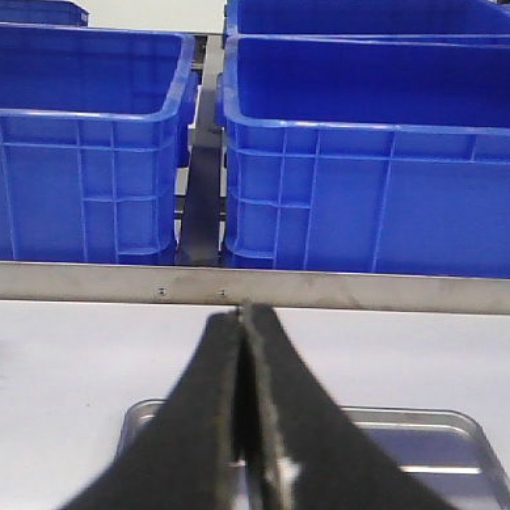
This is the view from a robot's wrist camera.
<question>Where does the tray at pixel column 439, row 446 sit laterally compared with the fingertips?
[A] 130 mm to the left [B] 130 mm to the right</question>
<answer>B</answer>
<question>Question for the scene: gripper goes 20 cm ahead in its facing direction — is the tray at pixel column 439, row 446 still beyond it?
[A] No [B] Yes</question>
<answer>B</answer>
